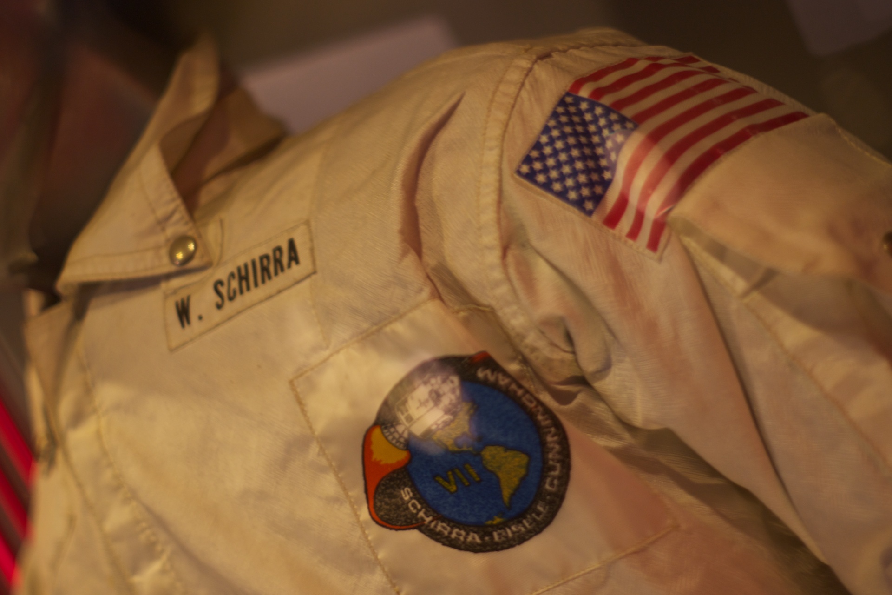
Does the width of the american flag patch at (643, 138) exceed 0.07 m? Yes or no? Answer: Yes
Does the width of the apollo 7 mission patch at (465, 456) exceed 0.2 m? Yes or no? Answer: No
Okay, and how long is the white name tape (metres)? Just the number. Answer: 0.088
Pick the nearer of the shirt collar and the apollo 7 mission patch at (465, 456). Answer: apollo 7 mission patch
